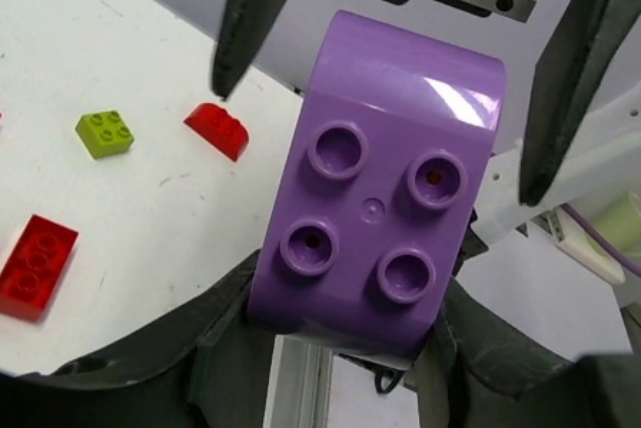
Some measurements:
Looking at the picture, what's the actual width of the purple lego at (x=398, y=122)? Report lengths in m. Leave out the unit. 0.031
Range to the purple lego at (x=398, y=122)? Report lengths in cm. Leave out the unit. 9.1
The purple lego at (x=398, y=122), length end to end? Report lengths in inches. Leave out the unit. 2.2
